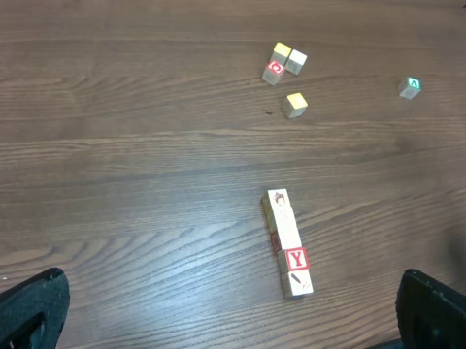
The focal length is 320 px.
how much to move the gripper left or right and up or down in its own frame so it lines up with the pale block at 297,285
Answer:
Right by 91 millimetres, down by 242 millimetres.
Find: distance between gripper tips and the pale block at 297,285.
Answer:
Around 353 millimetres.
